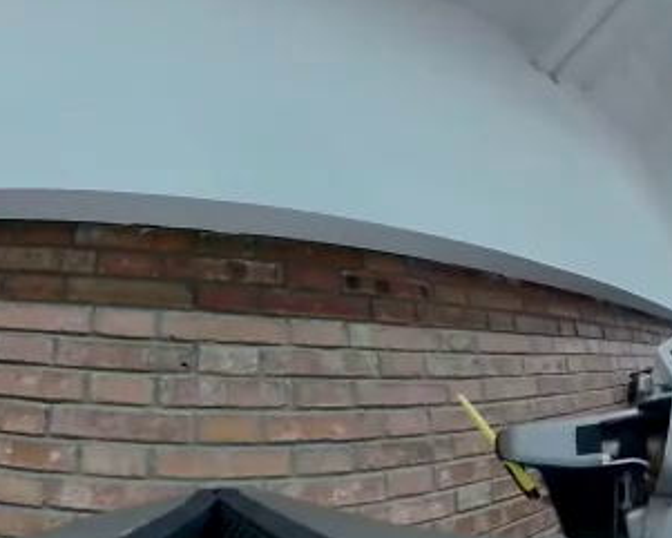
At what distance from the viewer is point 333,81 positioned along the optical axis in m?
0.774

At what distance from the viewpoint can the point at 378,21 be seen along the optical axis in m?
1.065

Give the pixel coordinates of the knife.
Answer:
[472, 420]

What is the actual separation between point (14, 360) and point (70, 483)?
228mm

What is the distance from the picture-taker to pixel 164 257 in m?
0.558

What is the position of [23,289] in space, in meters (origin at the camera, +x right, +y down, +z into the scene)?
(-0.524, 0.019, 0.409)

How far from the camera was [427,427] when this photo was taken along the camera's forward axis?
672 millimetres

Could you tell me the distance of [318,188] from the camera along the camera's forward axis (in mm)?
602

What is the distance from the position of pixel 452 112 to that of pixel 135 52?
31.92 inches

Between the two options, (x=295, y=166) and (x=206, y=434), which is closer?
(x=206, y=434)

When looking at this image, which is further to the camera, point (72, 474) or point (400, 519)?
point (400, 519)

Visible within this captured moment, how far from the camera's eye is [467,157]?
2.882 feet

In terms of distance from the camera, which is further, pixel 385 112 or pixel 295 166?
pixel 385 112

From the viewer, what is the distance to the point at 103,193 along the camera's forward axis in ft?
1.393

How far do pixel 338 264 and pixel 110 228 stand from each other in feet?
1.525

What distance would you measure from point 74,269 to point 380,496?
0.705m

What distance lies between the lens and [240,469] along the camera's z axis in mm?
471

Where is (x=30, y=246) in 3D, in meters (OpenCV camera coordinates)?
(-0.538, -0.061, 0.442)
